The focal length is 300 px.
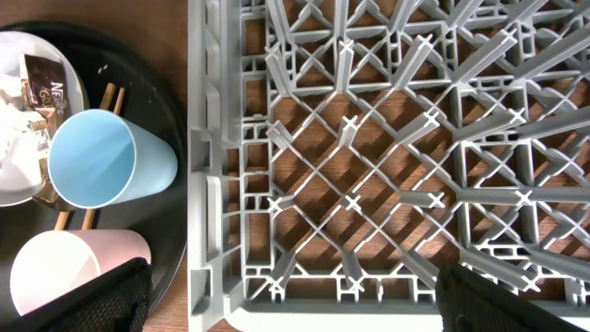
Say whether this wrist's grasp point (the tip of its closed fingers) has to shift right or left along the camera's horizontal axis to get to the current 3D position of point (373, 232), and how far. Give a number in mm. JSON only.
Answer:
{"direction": "right", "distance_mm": 74}

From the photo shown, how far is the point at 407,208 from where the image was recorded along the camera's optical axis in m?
0.284

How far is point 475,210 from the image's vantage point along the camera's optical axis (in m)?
0.274

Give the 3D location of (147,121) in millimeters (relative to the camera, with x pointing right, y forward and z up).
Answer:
(-156, 320, 47)

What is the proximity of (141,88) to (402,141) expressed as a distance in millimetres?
273

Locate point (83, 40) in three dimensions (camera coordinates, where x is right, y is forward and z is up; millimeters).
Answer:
(-228, 324, 137)

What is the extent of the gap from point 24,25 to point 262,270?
368 mm

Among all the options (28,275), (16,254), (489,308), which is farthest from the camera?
(16,254)

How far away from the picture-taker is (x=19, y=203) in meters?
0.308

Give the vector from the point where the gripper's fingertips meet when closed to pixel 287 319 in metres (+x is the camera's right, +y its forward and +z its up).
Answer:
(-0.004, 0.166, -0.100)

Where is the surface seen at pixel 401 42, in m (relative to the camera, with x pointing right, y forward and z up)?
(0.105, 0.285, 0.117)

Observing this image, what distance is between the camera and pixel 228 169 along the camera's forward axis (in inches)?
11.61

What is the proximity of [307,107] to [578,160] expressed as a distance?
0.250 m

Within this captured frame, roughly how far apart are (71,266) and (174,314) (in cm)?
10.8

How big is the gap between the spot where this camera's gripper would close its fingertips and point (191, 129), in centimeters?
14.4

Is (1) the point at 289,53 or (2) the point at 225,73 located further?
(1) the point at 289,53

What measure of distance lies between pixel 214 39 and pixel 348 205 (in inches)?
7.01

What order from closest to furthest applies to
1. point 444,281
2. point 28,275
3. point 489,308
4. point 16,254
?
1. point 489,308
2. point 444,281
3. point 28,275
4. point 16,254

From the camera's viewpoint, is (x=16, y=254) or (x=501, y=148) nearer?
(x=501, y=148)

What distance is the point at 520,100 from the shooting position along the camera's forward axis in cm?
26.7

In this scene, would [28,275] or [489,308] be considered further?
[28,275]

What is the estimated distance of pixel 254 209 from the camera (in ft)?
0.930

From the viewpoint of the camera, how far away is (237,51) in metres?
0.289

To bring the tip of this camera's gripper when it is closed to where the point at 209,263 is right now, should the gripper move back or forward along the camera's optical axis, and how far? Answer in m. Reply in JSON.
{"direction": "forward", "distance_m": 0.121}

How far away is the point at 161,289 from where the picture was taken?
0.296 m

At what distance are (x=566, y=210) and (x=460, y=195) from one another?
0.094m

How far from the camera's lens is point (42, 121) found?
0.308m
